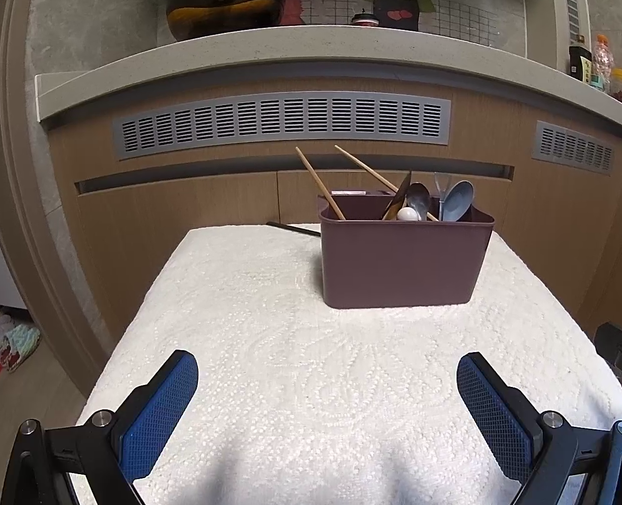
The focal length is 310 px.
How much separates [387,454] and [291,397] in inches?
3.51

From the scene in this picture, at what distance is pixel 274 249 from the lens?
0.444 m

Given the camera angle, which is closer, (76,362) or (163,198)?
(163,198)

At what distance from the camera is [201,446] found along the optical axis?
18.4cm

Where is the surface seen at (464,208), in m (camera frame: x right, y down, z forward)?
(0.183, -0.054, 0.332)

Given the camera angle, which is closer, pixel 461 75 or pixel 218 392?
pixel 218 392

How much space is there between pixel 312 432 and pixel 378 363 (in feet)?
0.295

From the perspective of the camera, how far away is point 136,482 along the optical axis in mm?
147

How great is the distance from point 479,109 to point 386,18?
636mm

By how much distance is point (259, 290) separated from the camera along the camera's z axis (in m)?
0.357

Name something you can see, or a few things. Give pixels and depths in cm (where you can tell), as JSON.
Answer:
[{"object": "dark spoon", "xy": [419, 201]}, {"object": "fork", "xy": [441, 184]}, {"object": "white lace cloth", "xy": [325, 373]}, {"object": "grey-blue spoon", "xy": [457, 206], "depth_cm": 33.5}, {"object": "maroon plastic utensil bin", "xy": [407, 264], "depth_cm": 29.6}, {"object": "dark stick", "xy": [293, 228], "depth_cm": 50.3}]

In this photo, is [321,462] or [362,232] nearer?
[321,462]

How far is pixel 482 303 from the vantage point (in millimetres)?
320

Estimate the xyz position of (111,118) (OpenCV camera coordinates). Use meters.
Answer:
(-0.364, -0.244, 0.433)

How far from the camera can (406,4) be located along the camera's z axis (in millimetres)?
738

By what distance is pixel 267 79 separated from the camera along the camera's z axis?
0.418 metres

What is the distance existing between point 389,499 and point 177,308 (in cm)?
29.1

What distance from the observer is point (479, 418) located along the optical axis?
8.1 centimetres
